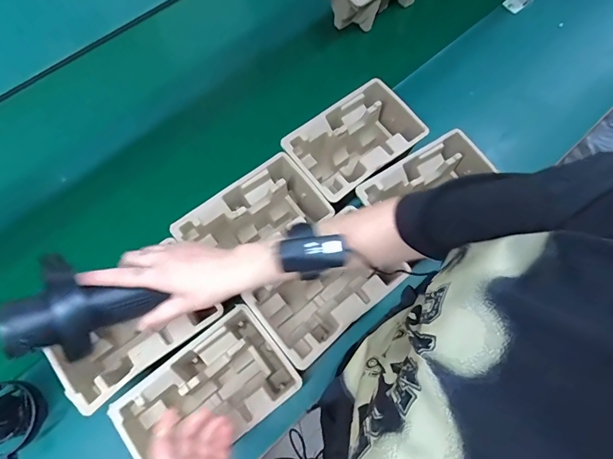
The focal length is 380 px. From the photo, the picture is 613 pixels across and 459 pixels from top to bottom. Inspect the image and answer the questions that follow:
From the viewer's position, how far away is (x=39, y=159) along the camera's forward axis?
2.779 ft

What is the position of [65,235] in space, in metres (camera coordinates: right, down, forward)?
(-0.569, 0.014, 0.903)

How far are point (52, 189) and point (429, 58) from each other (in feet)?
3.814

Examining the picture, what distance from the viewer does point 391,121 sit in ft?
2.312

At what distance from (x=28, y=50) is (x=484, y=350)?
1196 millimetres

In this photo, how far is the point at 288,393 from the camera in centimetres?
52.0

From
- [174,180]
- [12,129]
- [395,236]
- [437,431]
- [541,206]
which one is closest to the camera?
[437,431]

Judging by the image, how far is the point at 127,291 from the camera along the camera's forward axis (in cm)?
39.2

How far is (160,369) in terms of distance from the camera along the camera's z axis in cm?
52.3

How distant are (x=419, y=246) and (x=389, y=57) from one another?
3.167ft

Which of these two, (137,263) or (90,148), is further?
(90,148)

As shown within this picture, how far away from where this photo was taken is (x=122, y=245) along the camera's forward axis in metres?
0.992

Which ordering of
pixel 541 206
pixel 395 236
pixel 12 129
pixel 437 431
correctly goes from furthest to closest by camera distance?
pixel 12 129 > pixel 395 236 > pixel 541 206 > pixel 437 431

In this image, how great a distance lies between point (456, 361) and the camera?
0.820 feet

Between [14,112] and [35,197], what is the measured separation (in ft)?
0.598

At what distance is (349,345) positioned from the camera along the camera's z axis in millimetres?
592

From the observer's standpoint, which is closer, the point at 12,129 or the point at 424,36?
the point at 12,129

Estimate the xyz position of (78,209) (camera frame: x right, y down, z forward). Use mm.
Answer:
(-550, -48, 922)

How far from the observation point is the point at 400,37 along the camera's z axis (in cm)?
108.9

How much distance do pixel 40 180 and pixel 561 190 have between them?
97.2cm

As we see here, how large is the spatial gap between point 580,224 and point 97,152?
997 millimetres

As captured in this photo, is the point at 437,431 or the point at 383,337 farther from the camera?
the point at 383,337

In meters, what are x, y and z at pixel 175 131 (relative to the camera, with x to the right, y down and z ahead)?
(-0.360, -0.270, 1.050)
